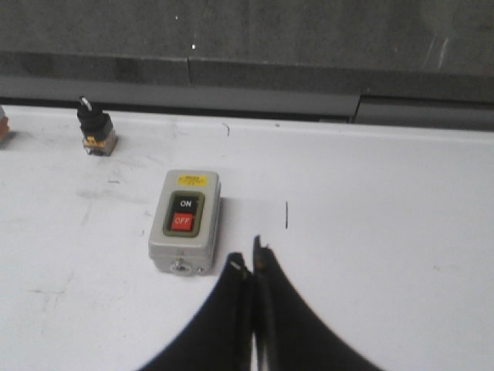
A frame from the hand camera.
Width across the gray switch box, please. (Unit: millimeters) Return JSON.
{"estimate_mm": 58}
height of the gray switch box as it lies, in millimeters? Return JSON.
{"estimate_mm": 54}
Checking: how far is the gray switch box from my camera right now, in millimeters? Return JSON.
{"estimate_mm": 336}
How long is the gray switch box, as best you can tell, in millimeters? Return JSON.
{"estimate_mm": 102}
